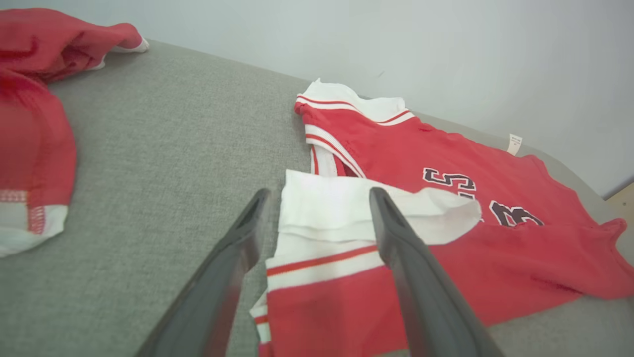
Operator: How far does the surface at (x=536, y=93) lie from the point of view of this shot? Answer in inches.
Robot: around 24 in
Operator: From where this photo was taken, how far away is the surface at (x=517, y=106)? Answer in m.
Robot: around 0.62 m
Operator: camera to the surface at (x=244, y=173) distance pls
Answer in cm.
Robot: around 18 cm
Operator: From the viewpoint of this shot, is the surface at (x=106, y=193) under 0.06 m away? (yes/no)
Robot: no
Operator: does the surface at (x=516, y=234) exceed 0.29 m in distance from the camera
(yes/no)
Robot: no
